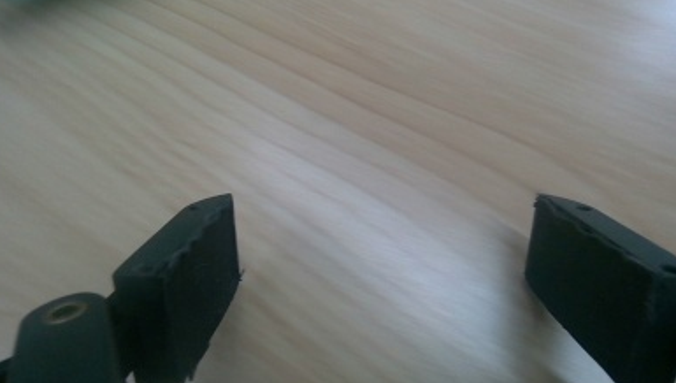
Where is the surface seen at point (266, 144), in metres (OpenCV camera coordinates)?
(-0.024, -0.016, 0.130)

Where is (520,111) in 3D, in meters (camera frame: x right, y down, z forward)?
(0.061, -0.027, 0.125)

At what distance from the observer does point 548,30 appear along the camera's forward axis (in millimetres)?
140

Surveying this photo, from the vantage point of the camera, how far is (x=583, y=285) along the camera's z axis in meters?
0.07

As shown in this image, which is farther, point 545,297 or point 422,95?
point 422,95

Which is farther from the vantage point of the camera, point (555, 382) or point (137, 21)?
point (137, 21)

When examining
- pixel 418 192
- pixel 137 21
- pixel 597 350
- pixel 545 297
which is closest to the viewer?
pixel 597 350

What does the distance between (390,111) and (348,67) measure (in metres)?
0.03

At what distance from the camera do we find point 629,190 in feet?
0.36

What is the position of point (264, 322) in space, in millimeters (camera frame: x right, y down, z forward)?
(-20, 35, 104)

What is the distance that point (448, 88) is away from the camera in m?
0.13

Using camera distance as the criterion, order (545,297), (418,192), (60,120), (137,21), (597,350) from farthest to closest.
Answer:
(137,21) → (60,120) → (418,192) → (545,297) → (597,350)

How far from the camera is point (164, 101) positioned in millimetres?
143

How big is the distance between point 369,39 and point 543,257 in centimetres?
10.4

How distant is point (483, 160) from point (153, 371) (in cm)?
10.2

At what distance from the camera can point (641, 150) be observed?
0.12 m

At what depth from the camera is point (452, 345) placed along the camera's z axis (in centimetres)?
9.6

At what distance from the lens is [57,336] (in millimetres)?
52

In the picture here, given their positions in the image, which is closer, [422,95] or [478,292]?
[478,292]

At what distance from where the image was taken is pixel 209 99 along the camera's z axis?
14.2 cm

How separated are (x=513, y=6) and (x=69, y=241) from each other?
0.18m

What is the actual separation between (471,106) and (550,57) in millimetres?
37
